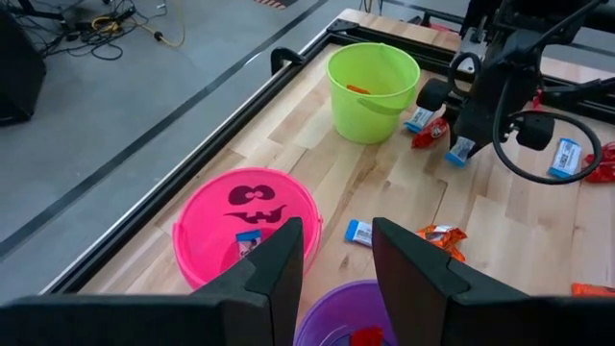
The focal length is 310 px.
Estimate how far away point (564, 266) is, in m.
0.404
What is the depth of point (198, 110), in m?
1.908
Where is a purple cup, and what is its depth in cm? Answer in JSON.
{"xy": [349, 310], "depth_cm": 30.7}
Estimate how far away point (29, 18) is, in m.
2.559
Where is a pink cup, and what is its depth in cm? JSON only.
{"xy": [248, 200], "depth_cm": 39.6}
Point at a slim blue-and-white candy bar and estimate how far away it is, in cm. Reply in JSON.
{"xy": [571, 153], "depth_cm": 51.7}
